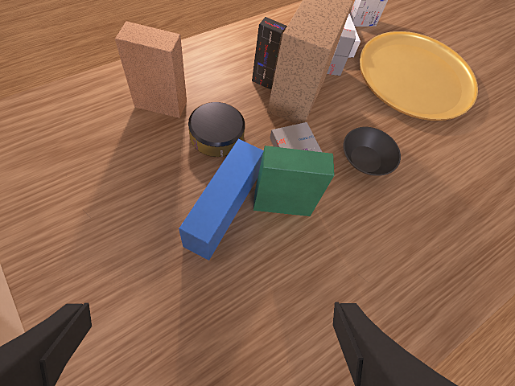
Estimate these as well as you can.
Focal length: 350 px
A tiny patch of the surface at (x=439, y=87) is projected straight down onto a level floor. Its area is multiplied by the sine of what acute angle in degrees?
90

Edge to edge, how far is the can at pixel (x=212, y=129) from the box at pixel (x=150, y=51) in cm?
2.5

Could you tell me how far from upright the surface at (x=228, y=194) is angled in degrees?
90

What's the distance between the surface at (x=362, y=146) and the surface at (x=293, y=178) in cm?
20.7

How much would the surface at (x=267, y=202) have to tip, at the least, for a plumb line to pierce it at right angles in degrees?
90

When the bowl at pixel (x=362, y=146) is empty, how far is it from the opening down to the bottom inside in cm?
2.4

